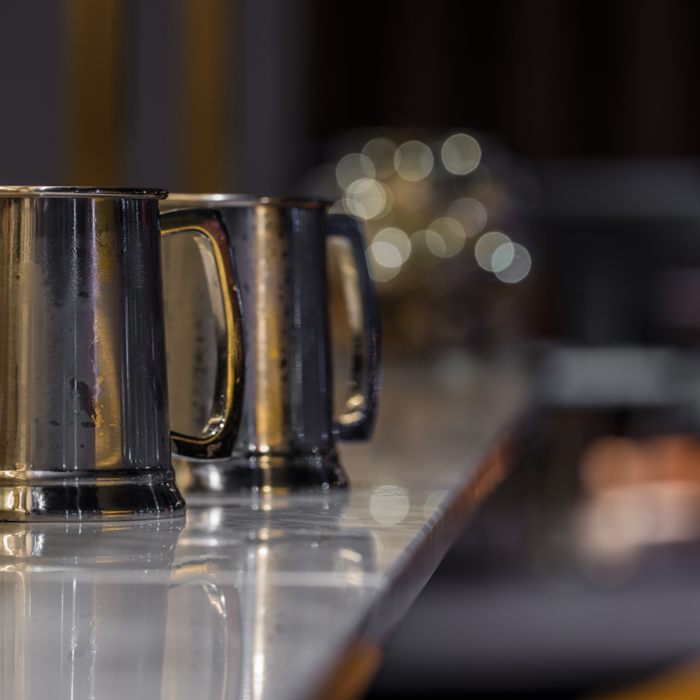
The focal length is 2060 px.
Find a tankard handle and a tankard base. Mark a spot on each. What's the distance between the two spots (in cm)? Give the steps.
Tankard handle: at (225, 329), depth ≈ 77.1 cm
Tankard base: at (40, 500), depth ≈ 73.1 cm
Difference across the image ≈ 8.8 cm
Depth difference = 77.1 − 73.1 = 4.0 cm
Total distance = √(difference across the image² + depth difference²) = √(8.8² + 4.0²) = 9.7 cm
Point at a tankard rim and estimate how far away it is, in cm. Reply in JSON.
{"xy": [36, 191], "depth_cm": 72.2}
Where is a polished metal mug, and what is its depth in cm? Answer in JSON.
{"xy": [54, 353], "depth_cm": 72.1}
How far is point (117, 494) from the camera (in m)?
0.74
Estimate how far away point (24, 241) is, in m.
0.72
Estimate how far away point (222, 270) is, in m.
0.77
